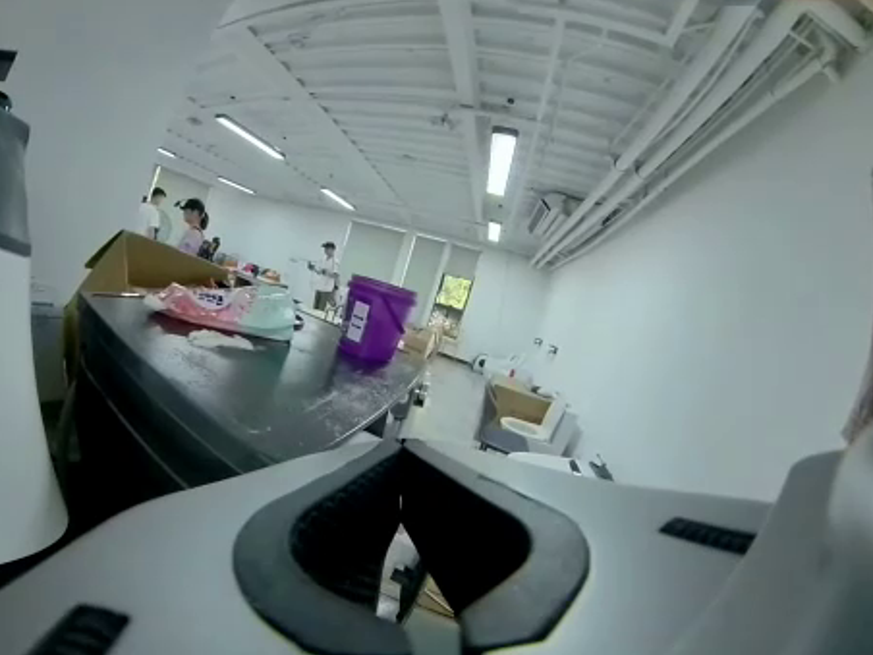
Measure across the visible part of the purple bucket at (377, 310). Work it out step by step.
Physical span ≈ 12.7 cm
Edge pixels: (344, 312), (401, 329)
Span in the image = √((401 − 344)² + (329 − 312)²) = 59 px
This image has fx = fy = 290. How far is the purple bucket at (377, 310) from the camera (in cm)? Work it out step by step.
Distance from the camera = focal length × physical span ÷ span in the image = 290 × 12.7 ÷ 59 = 62.4 cm
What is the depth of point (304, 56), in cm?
192.3
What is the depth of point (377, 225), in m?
4.056
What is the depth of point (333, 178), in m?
3.808
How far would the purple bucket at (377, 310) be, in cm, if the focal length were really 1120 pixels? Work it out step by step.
Distance from the camera = focal length × physical span ÷ span in the image = 1120 × 12.7 ÷ 59 = 241.1 cm
